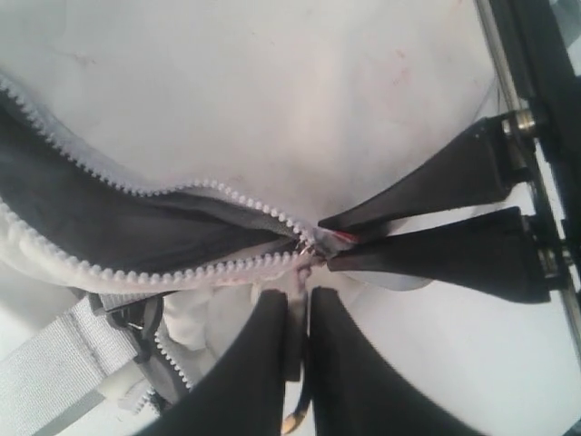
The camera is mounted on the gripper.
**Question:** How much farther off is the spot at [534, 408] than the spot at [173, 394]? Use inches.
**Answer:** 5.1 inches

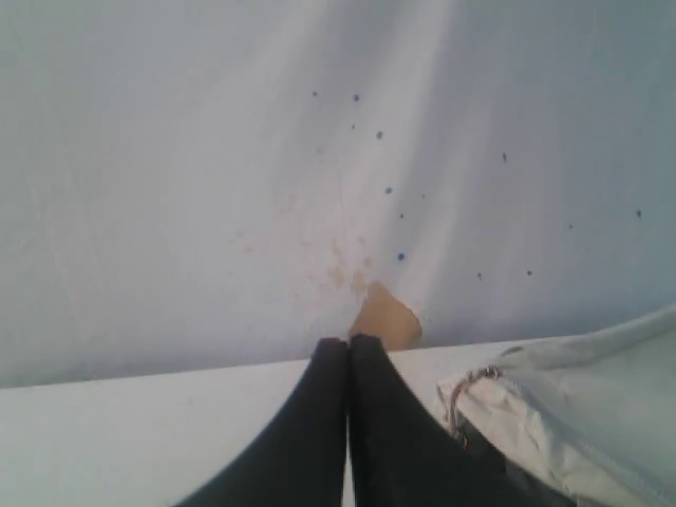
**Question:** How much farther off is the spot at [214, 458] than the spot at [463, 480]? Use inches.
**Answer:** 19.7 inches

